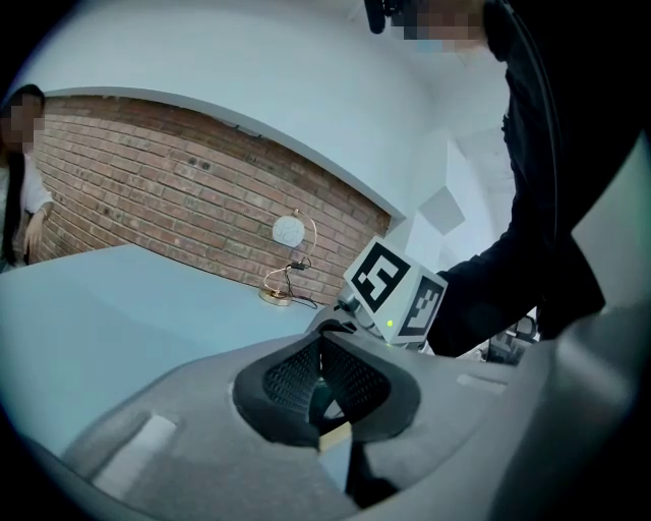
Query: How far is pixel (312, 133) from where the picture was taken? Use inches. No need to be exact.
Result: 23 inches
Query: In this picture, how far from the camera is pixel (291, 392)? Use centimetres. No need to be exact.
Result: 7 centimetres
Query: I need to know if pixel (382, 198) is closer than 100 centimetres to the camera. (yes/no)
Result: yes
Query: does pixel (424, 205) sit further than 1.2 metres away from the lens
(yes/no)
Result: no
